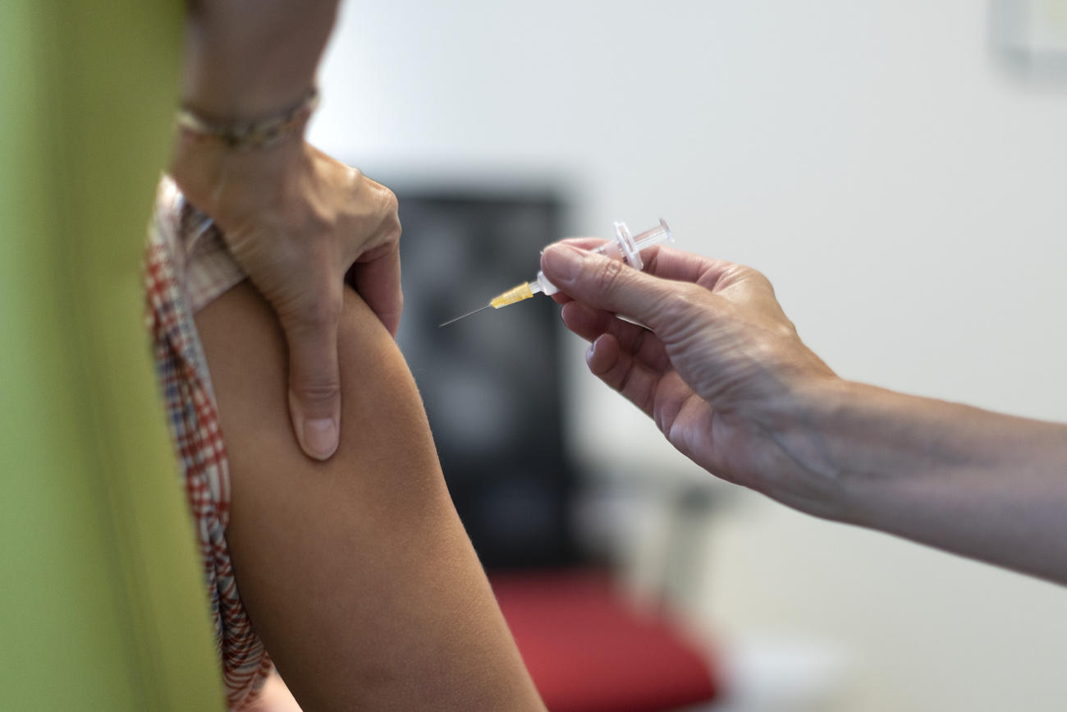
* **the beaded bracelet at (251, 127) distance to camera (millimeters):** 561
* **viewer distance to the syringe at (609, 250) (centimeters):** 79.0
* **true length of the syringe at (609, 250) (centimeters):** 13.4
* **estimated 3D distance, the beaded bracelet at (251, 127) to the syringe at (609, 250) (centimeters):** 27.6
